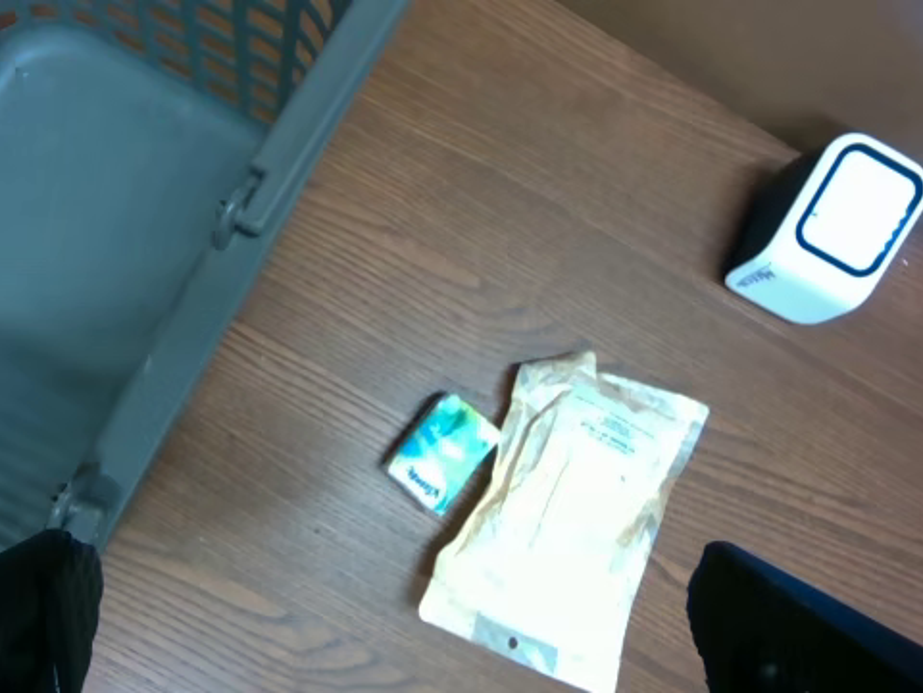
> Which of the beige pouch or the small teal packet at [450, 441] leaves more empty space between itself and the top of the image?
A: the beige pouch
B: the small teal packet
A
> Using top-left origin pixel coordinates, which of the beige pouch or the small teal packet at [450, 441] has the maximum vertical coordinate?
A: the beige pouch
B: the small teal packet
A
